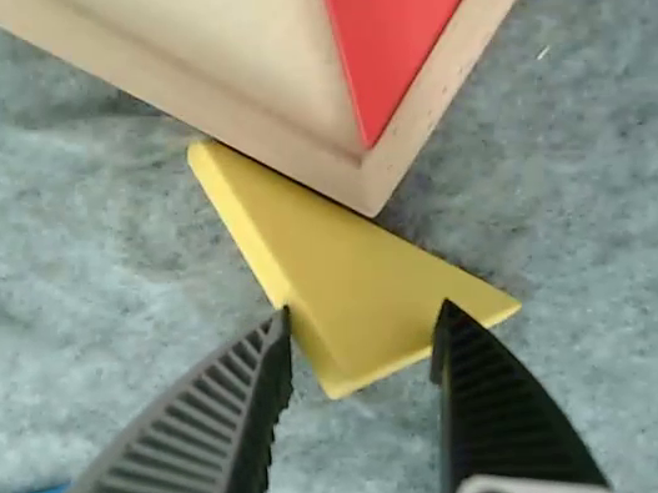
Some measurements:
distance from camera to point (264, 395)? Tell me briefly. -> The distance between the lens and point (264, 395) is 10.0 cm.
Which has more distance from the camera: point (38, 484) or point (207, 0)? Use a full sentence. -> In terms of distance to the camera, between point (207, 0) and point (38, 484) the larger belongs to point (38, 484).
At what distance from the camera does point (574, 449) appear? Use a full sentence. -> From where the picture was taken, point (574, 449) is about 8.3 cm away.
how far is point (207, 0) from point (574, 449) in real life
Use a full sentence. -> Measured point to point, point (574, 449) and point (207, 0) are 11.5 cm apart.
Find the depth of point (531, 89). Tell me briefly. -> Point (531, 89) appears at a camera distance of 14.2 cm.
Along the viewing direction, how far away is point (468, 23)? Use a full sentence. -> From where the picture was taken, point (468, 23) is about 12.6 cm away.
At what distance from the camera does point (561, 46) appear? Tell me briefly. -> The camera is separated from point (561, 46) by 13.6 cm.
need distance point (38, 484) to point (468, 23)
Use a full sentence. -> The segment joining point (38, 484) and point (468, 23) has a length of 20.5 cm.
